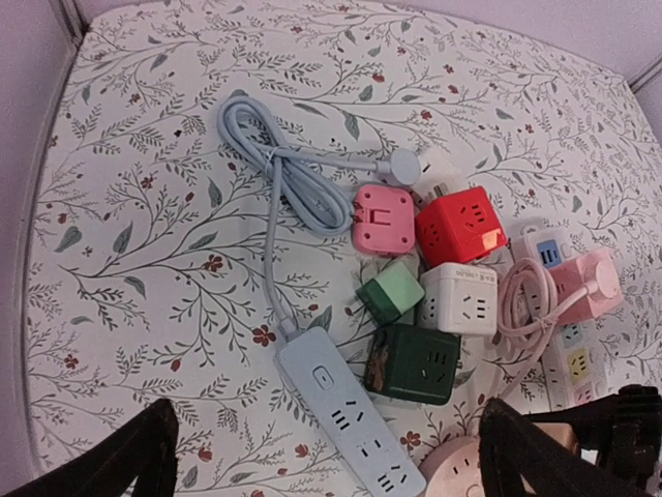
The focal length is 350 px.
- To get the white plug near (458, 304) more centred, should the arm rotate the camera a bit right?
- Yes.
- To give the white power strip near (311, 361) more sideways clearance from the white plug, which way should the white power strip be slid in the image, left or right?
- Left.
